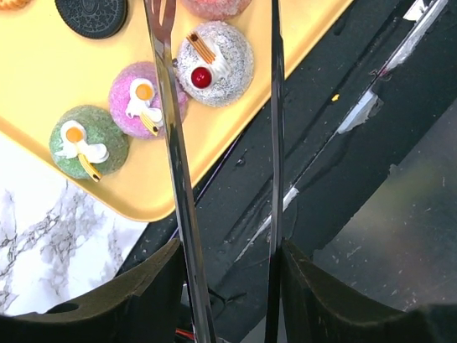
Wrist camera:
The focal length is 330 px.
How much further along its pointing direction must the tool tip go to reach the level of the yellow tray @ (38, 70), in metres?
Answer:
0.151m
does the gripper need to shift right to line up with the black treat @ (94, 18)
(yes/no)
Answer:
No
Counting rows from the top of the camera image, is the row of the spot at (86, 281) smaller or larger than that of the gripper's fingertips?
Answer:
Larger
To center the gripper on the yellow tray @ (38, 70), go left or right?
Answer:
Left
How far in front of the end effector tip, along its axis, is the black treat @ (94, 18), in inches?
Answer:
6.1in
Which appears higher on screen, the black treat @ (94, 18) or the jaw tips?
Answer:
The black treat @ (94, 18)
